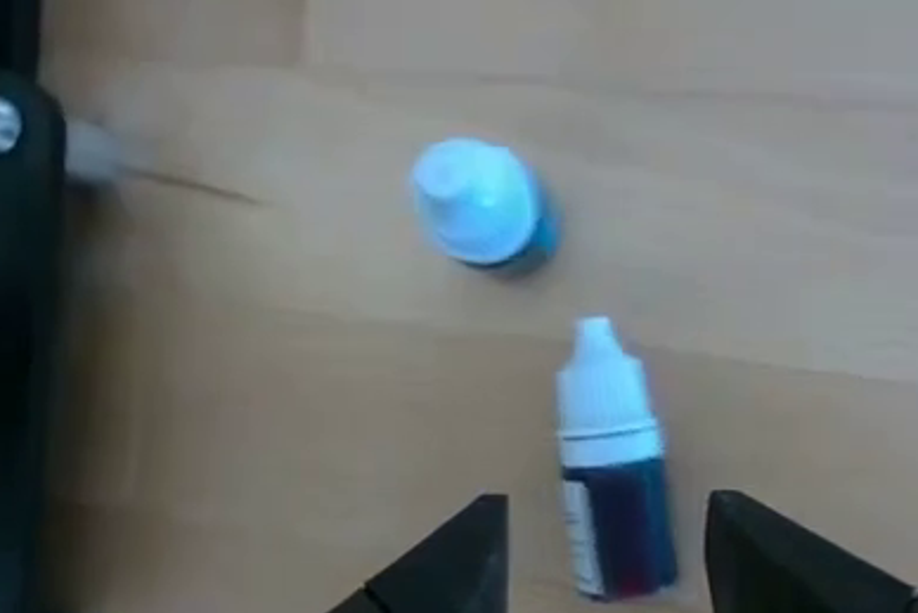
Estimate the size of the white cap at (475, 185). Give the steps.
True size ≈ 1.9 cm
Edges: (475, 140), (475, 263)
Apparent size = 263 - 140 = 123 px
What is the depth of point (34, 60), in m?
0.154
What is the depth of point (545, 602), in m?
0.147
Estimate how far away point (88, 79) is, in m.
0.155
